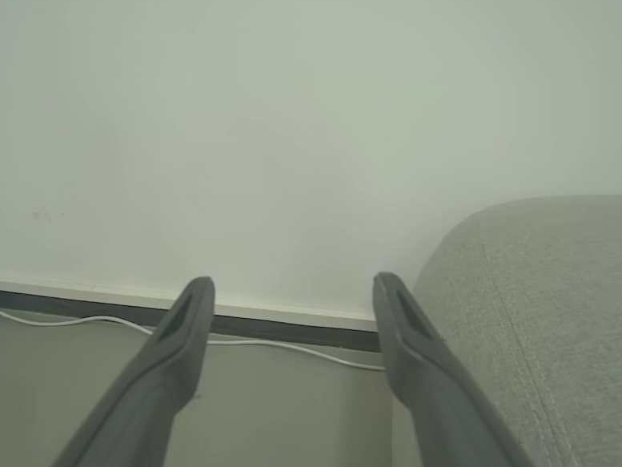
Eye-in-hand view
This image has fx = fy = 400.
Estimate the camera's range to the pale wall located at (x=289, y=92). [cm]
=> 46.5 cm
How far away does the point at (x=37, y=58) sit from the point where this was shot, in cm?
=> 48.7 cm
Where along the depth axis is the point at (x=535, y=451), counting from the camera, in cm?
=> 15.6 cm
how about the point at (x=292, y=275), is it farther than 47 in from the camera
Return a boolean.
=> false
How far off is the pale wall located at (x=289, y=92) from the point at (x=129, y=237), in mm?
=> 350 mm
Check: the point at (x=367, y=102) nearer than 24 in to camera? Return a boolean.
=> true
